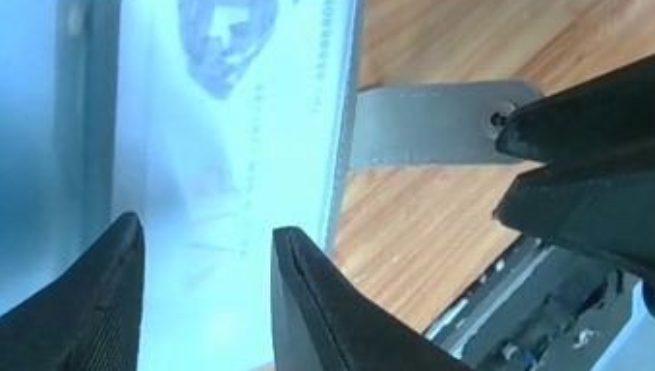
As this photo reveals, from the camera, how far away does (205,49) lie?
0.149 m

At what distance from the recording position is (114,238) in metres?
0.130

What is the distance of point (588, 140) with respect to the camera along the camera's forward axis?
198 millimetres

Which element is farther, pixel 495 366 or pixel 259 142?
pixel 495 366

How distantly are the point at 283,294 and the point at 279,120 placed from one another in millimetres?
56

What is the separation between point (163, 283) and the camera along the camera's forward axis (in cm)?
16.3

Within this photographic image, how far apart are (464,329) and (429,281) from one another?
41 millimetres

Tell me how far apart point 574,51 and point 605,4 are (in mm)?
21

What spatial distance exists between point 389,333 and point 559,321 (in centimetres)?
28.0

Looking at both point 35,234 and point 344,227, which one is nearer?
point 35,234

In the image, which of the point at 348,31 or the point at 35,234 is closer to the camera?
the point at 35,234

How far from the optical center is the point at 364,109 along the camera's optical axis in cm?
21.3

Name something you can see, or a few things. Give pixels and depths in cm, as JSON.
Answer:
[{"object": "pale credit card", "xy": [232, 99], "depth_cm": 15.9}]

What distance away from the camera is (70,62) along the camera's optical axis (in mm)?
134

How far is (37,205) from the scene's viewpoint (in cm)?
13.9

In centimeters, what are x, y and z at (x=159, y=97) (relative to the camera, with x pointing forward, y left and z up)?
(14.6, 3.0, 1.6)

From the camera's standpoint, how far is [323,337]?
0.309 ft

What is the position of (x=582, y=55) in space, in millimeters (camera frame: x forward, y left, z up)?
(300, -87, 46)
